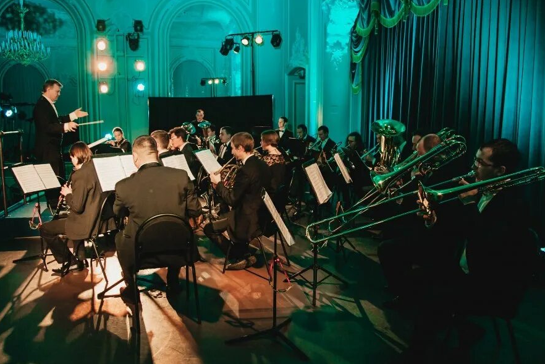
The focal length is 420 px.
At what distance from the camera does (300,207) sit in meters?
7.10

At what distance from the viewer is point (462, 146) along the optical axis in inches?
142

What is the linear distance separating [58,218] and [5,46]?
8707 millimetres

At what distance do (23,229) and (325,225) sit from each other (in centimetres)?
419

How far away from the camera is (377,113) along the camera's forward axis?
7.90 meters

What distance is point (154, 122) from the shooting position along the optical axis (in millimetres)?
10994

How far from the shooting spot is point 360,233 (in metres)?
5.88

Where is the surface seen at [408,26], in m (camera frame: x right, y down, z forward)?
(2.13, -2.43, 6.68)

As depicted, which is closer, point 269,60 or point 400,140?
point 400,140

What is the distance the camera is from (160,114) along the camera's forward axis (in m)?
11.0

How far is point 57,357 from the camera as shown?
284cm

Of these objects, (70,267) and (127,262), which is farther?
(70,267)

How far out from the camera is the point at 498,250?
7.83ft

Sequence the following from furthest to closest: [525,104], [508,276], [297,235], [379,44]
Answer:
[379,44] → [297,235] → [525,104] → [508,276]

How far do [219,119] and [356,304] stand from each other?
829cm

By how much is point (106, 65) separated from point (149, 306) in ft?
28.8

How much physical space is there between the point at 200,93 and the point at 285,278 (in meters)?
15.2

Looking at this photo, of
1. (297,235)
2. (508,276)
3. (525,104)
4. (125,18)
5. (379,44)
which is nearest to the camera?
(508,276)

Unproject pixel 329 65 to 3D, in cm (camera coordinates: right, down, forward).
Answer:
(118, -243, 891)

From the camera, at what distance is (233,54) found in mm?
16434

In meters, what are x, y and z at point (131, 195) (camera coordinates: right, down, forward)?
(-1.04, 0.10, 3.11)

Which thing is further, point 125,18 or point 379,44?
point 125,18

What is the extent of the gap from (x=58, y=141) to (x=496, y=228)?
5340mm
